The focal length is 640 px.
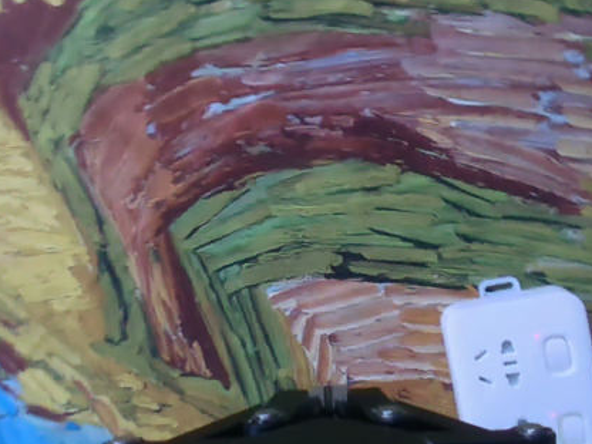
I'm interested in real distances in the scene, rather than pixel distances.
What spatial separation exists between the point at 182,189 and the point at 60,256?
77 millimetres

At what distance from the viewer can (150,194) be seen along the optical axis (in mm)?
361

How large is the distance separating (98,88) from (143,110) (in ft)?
0.088

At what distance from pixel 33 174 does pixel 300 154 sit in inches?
5.81

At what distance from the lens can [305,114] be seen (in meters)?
0.355

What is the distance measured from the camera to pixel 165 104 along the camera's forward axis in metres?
0.361

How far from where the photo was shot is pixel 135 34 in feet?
1.188

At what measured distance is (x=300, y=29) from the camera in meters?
0.357

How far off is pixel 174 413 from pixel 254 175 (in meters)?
0.136

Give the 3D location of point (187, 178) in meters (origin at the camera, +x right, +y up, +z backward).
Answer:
(-0.060, 0.024, -0.359)

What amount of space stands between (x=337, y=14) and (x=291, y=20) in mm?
26

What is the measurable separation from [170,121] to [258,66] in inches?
2.27

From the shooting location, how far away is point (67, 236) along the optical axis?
0.365 meters

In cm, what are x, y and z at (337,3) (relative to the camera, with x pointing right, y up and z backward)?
(2.3, 12.1, -35.4)

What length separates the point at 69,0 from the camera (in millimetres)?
366

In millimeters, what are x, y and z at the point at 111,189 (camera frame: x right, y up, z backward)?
(-101, 18, -363)

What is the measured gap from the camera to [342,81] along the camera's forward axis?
0.354 metres

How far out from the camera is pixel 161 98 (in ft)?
1.185
